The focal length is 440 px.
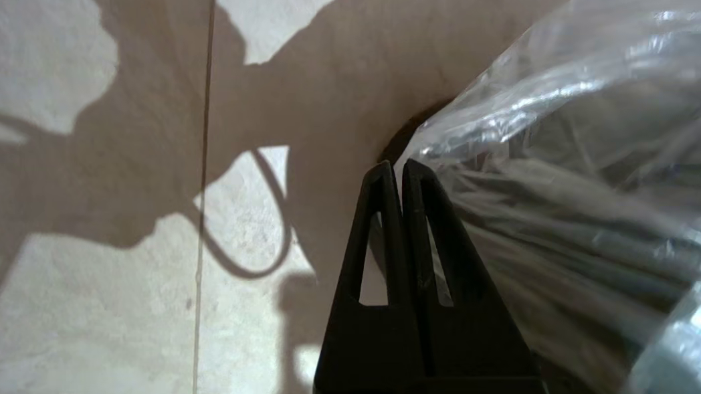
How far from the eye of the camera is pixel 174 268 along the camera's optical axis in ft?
1.17

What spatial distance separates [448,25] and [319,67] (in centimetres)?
11.3

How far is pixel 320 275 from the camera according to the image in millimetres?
385

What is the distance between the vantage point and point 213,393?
39.2 centimetres

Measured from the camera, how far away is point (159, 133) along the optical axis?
1.076 ft

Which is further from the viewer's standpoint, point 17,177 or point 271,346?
point 271,346

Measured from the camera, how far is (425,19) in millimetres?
349

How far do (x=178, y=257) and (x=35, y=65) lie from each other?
6.62 inches

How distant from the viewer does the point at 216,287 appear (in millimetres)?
368

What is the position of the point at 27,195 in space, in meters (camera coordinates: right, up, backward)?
(-0.236, 0.001, -0.318)

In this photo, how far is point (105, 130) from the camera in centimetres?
31.9

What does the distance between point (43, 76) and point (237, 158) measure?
141mm

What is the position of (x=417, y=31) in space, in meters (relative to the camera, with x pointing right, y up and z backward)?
(0.054, 0.135, -0.351)

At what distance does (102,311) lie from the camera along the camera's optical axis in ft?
1.15

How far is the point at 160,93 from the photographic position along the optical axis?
32.1 cm

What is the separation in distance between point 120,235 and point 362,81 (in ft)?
0.74

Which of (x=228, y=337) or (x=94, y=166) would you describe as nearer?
(x=94, y=166)

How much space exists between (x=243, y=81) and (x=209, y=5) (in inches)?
2.26

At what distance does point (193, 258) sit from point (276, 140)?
0.388 ft

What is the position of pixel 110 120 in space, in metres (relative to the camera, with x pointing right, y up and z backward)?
(-0.177, 0.057, -0.318)
